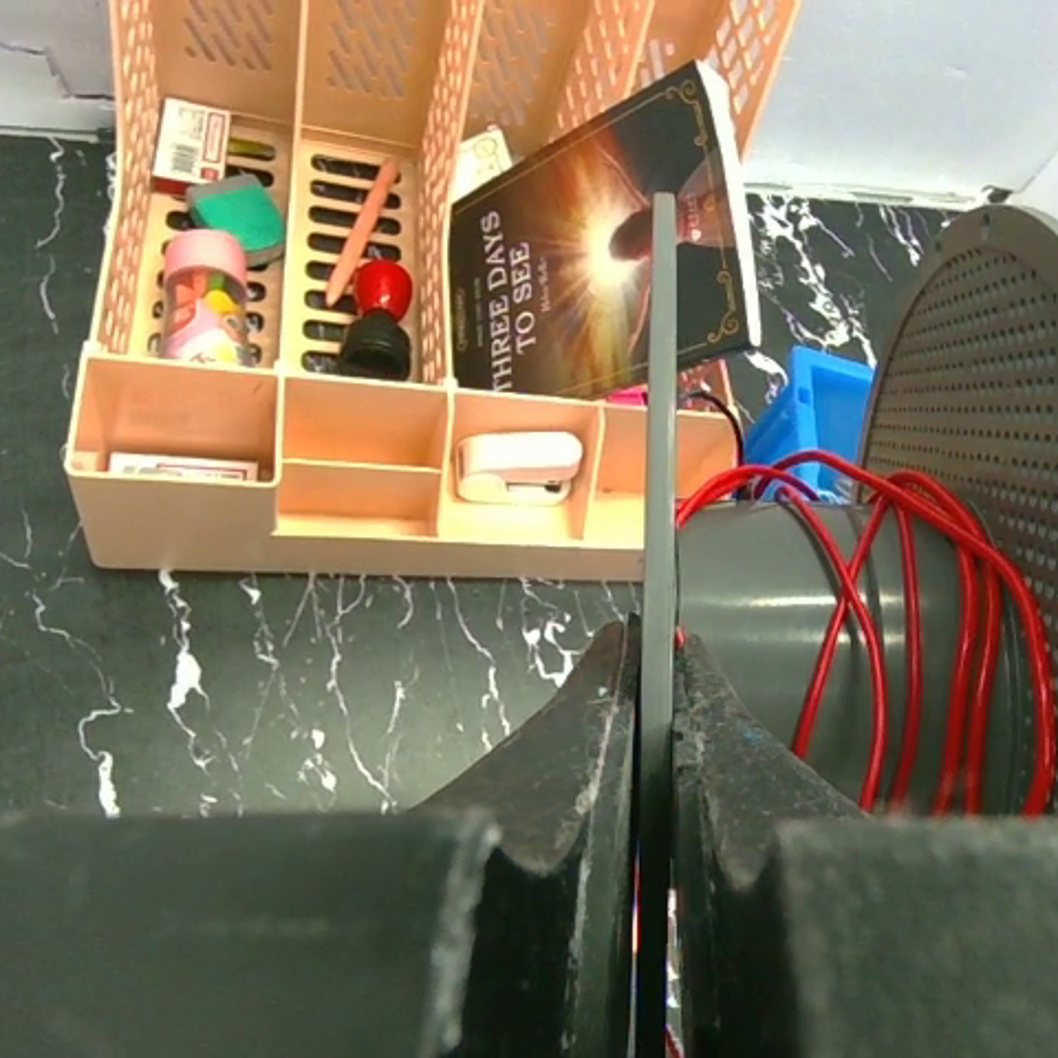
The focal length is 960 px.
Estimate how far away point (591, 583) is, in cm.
56.1
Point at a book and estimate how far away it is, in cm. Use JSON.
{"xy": [552, 225], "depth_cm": 52.6}
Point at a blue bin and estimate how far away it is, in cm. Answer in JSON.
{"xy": [812, 417], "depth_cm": 53.1}
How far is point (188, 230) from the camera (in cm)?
57.1
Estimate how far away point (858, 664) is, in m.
0.170
